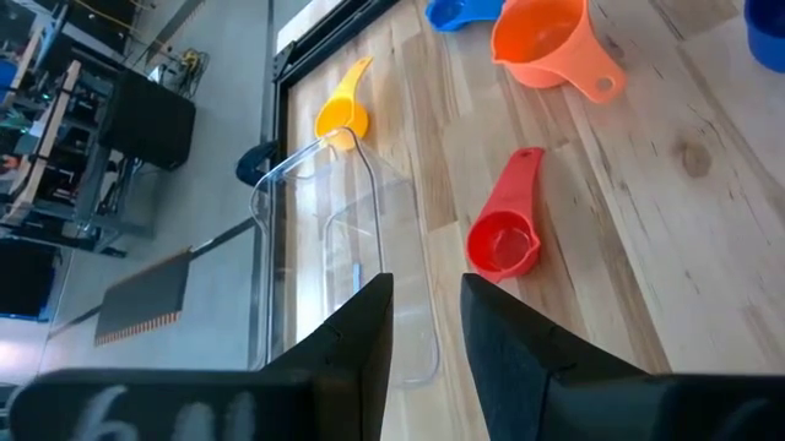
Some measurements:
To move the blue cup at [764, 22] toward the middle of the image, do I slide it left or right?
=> left
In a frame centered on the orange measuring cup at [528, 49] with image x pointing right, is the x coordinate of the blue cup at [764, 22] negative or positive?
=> positive
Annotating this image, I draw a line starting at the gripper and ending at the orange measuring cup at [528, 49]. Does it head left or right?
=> right
